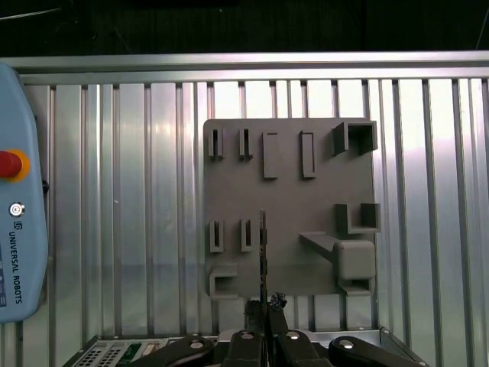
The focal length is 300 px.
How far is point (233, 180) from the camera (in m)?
0.371
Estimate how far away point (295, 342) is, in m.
0.104
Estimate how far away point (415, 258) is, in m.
0.375
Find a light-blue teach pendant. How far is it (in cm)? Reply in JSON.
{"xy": [15, 198], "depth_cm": 33.4}
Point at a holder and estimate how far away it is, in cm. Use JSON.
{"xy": [306, 207], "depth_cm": 37.1}
